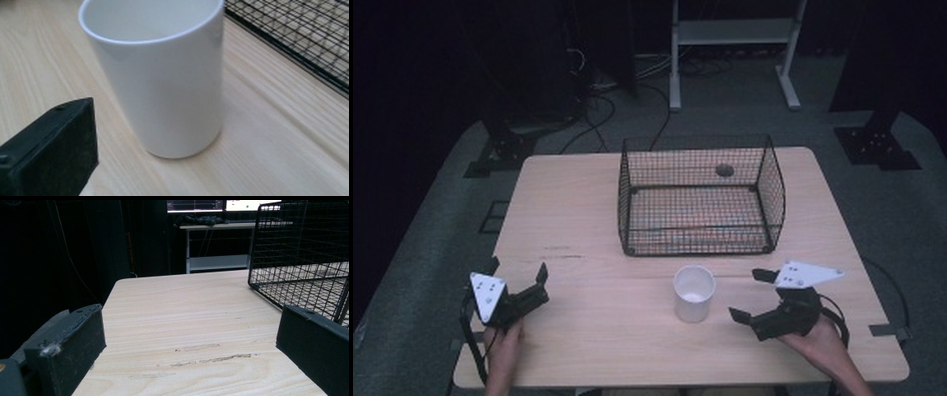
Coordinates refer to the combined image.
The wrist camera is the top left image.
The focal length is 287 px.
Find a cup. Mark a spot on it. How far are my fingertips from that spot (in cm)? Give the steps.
Where the fingertips would meet: at (221, 104), depth ≈ 11.2 cm
Cup: at (160, 62), depth ≈ 12.8 cm
Ahead = object depth - fingertip depth = 12.8 - 11.2 = 1.6 cm
Right of the fingertips ≈ -2.6 cm
Down from the fingertips ≈ -1.8 cm
Total distance = sqrt(ahead^2 + right^2 + down^2) = sqrt(1.6^2 + (-2.6)^2 + (-1.8)^2) = 3.5 cm
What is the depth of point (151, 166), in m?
0.194
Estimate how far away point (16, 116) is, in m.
0.236
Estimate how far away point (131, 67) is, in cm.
13.1
